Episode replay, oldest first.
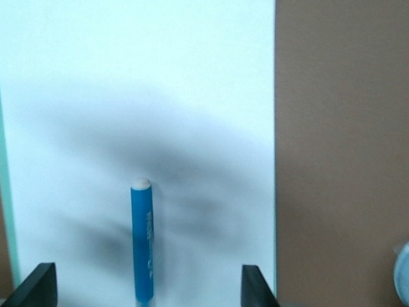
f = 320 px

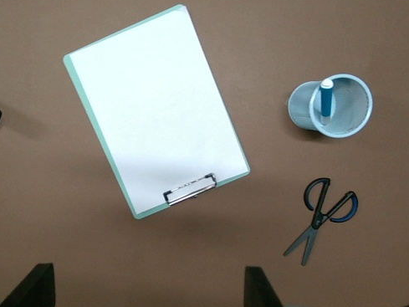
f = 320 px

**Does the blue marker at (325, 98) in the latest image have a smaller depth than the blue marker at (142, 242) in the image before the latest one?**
no

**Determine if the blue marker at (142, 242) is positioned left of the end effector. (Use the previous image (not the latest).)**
yes

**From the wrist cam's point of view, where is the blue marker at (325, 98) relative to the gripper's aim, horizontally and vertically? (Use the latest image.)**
right by 233mm and up by 108mm

